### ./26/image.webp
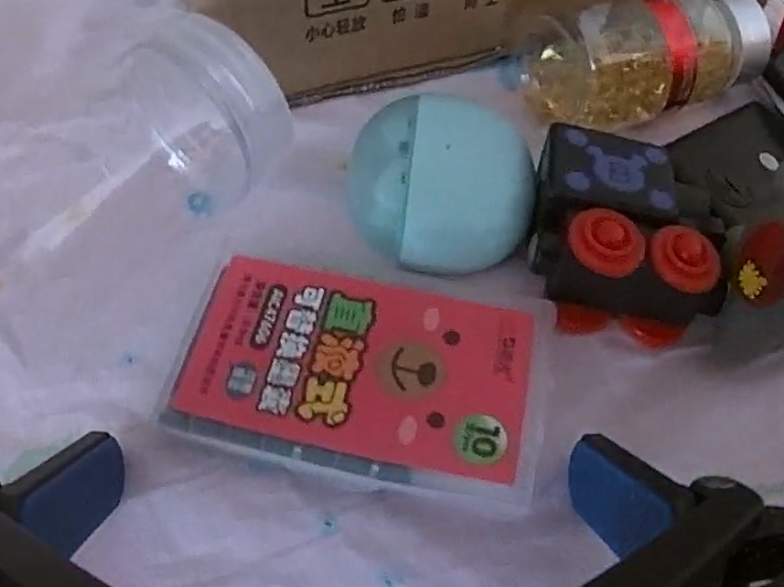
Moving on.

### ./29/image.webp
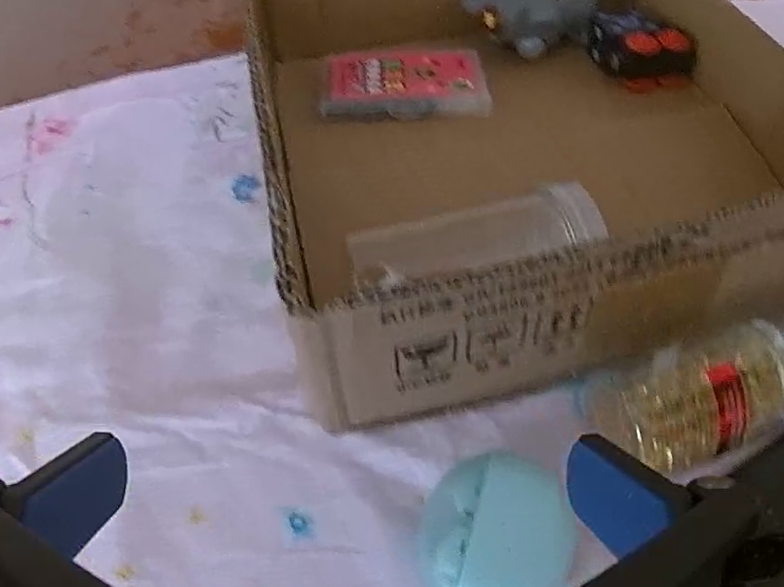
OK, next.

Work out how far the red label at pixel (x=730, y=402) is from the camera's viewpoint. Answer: 195 mm
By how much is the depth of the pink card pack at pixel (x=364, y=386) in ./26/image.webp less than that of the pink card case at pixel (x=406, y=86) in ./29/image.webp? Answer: 193 mm
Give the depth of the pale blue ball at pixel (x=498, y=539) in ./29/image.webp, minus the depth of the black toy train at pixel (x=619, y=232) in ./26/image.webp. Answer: 45 mm
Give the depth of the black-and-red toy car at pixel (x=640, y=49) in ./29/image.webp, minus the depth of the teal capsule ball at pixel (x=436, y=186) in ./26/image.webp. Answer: 159 mm
